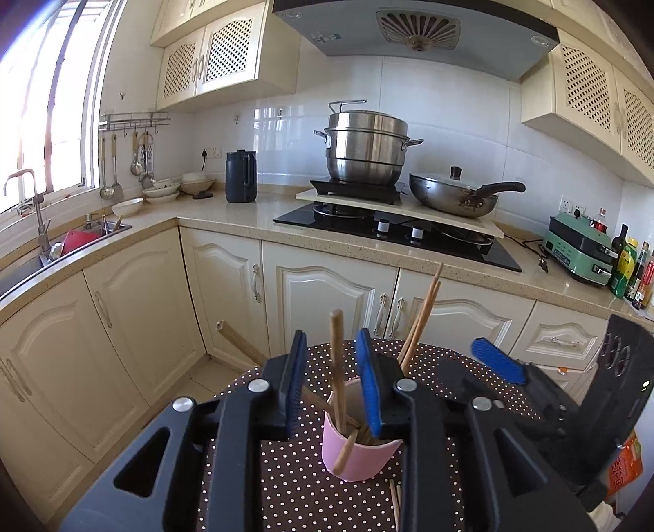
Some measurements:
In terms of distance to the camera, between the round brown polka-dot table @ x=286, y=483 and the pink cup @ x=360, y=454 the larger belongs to the round brown polka-dot table.
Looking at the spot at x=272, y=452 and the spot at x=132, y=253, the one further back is the spot at x=132, y=253.
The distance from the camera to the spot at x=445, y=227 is 78.9 cm.
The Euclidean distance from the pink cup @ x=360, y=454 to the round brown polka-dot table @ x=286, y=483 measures 11.5 cm.
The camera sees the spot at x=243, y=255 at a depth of 78.0 cm.
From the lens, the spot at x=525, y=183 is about 82.6 cm away.
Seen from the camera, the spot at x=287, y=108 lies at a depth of 106.9 cm.
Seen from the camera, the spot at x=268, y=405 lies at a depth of 7.5 cm.
